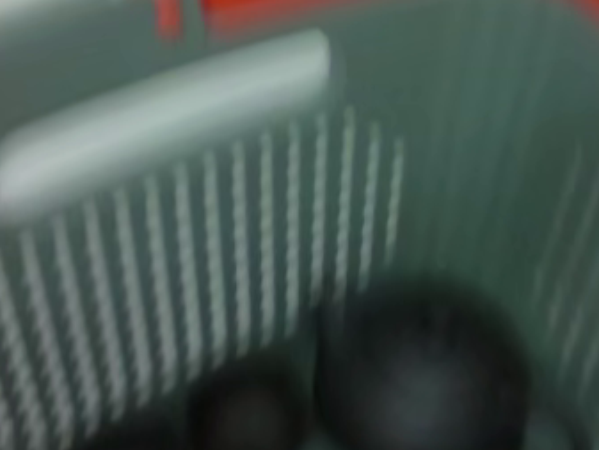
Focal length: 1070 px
1. Between point (175,43) and point (580,137), which is nearer the lens? Answer in a sentence.
Point (175,43) is closer to the camera.
